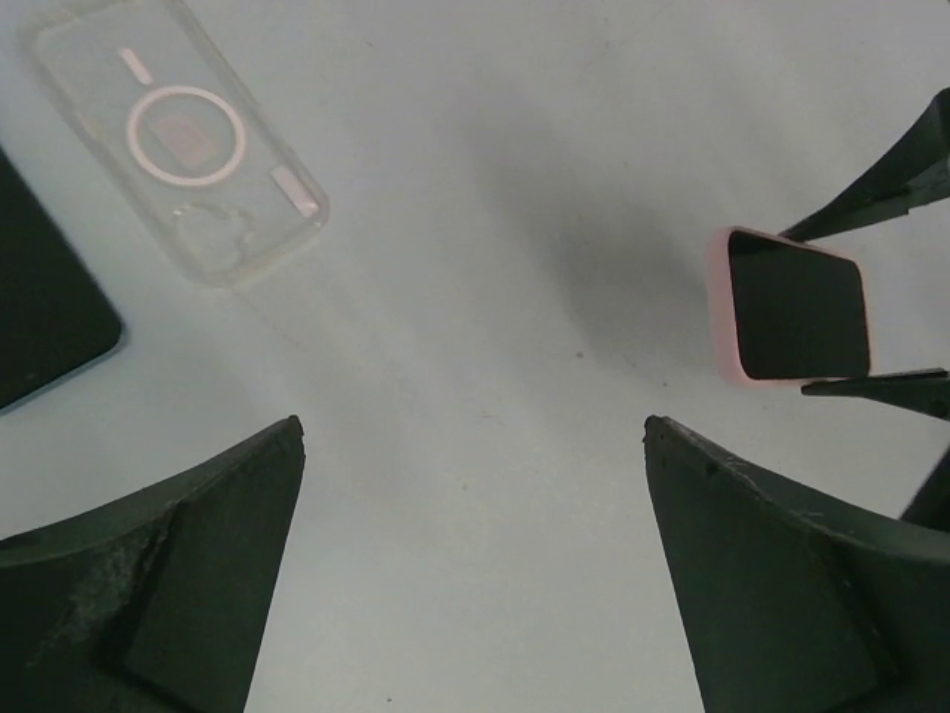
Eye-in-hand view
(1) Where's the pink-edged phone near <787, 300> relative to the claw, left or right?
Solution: Going by the photo, right.
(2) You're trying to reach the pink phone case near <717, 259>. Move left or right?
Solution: Easy: right.
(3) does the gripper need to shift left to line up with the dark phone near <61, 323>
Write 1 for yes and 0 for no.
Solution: 1
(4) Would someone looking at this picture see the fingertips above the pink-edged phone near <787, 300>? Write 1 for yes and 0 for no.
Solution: 0.
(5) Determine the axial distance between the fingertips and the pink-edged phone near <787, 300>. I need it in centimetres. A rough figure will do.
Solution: The pink-edged phone near <787, 300>: 12 centimetres.
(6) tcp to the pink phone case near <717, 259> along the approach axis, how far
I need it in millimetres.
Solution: 123 millimetres forward.
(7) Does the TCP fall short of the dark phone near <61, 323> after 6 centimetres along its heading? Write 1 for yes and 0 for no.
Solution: 1
